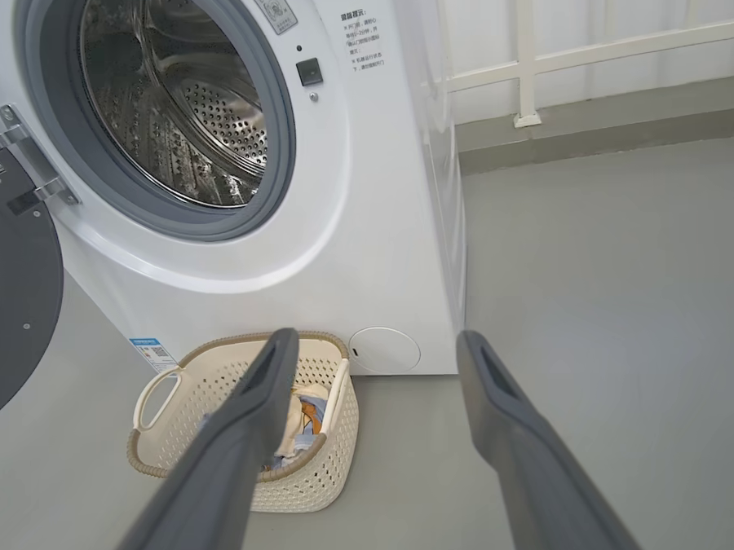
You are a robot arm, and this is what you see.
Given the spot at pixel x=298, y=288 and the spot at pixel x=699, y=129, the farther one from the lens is the spot at pixel x=699, y=129.
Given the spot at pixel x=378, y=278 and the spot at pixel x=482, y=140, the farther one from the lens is the spot at pixel x=482, y=140.
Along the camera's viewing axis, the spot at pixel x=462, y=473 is 478 mm out.
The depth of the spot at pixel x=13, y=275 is 465 mm.
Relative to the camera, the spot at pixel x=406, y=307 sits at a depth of 502 mm.
